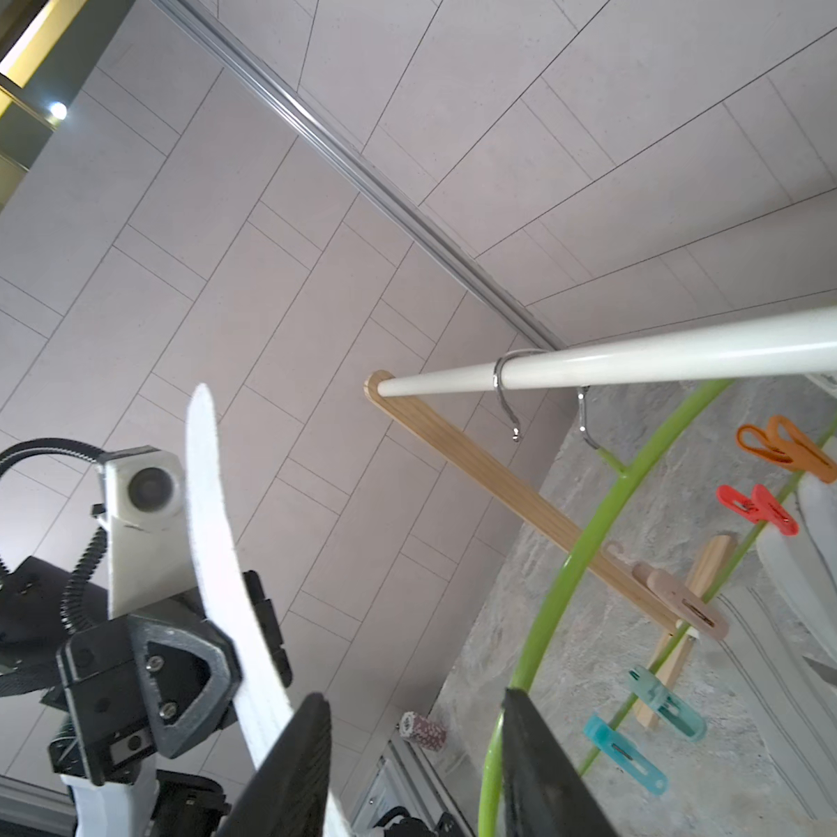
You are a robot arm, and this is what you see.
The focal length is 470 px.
The along-axis distance from the fingertips to the pale teal plastic clothespin near 607,739 works out to eleven centimetres.
Compared with the fingertips, the pale teal plastic clothespin near 607,739 sits off to the side by twelve centimetres right.
The side offset from the fingertips to the red clothespin near 757,507 works out to twenty-one centimetres right.
The gripper's vertical error to the pale teal plastic clothespin near 607,739, expressed in its own frame, is eighteen centimetres down.
